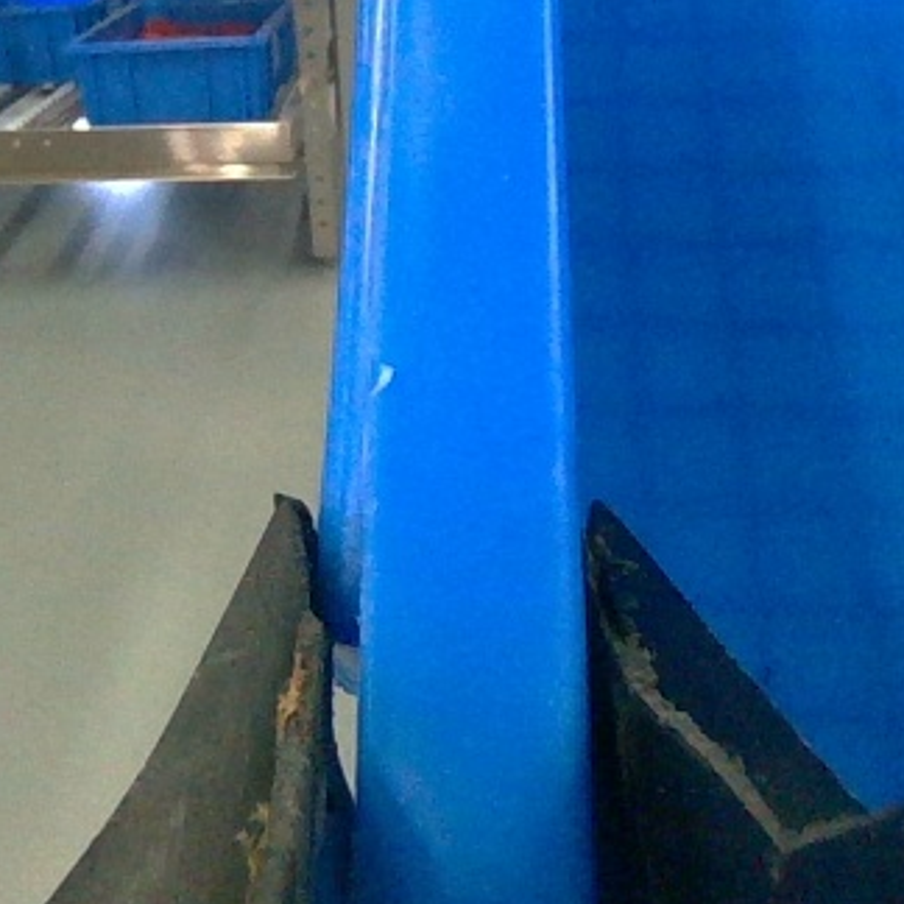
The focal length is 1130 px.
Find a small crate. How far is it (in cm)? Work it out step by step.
Position in the image: (171, 82)
Opposite edges: (77, 63), (275, 56)
Span in the image = sqrt((275 - 77)^2 + (63 - 56)^2) = 198 px
Real span: about 35.0 cm
Distance from the camera = focal length * real span / span in the image = 1130 * 35.0 / 198 = 199.7 cm
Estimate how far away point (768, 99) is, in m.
0.28
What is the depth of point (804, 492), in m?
0.23
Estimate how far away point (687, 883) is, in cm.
6.4
